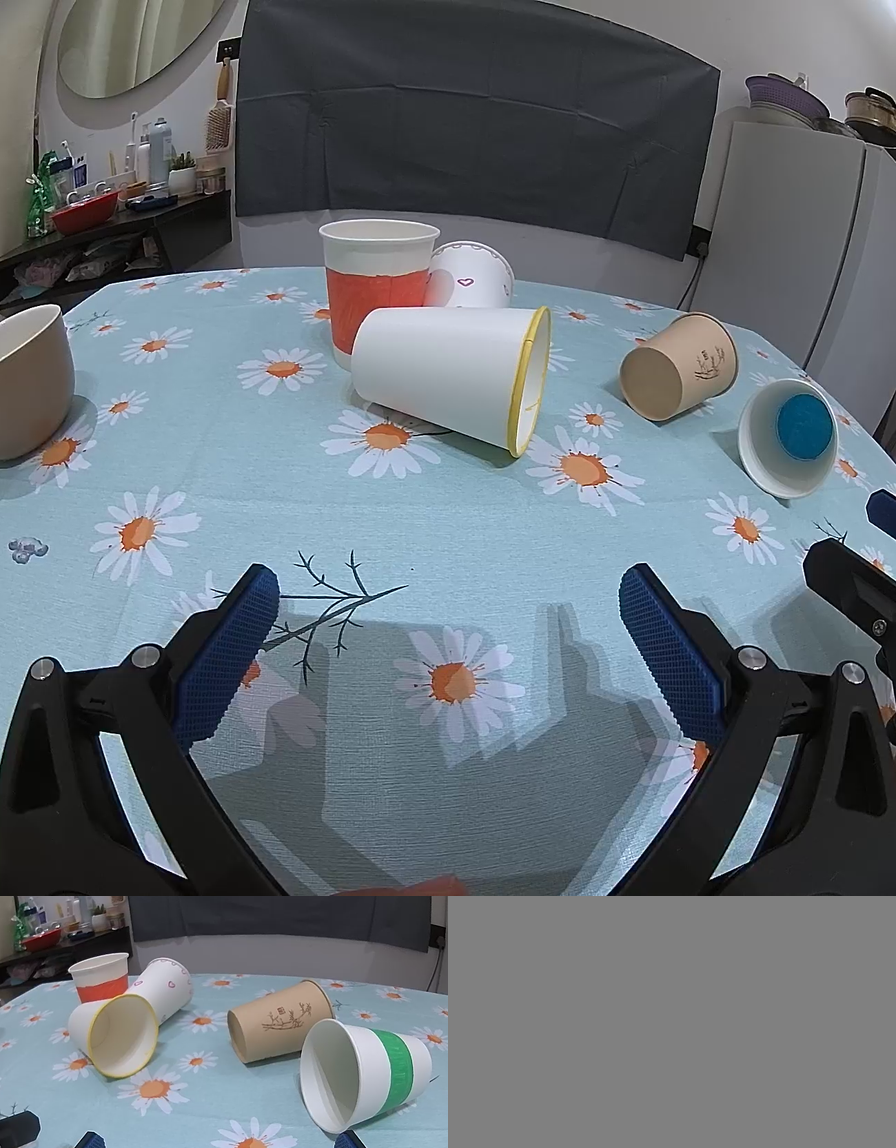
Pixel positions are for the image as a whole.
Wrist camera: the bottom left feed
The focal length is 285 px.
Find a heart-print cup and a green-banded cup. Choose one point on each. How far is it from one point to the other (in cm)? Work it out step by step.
Heart-print cup: at (166, 989), depth ~ 32.4 cm
Green-banded cup: at (364, 1072), depth ~ 14.8 cm
Offset in the image plane ~ 16.8 cm
Depth offset = 32.4 - 14.8 = 17.6 cm
Distance = sqrt(offset in the image plane**2 + depth offset**2) = sqrt(16.8**2 + 17.6**2) = 24.3 cm
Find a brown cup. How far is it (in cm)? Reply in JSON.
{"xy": [280, 1026], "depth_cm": 23.8}
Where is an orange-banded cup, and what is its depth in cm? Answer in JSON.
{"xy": [101, 983], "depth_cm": 29.8}
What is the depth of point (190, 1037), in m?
0.318
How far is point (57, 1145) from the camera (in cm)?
18.5
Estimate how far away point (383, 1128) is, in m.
0.181
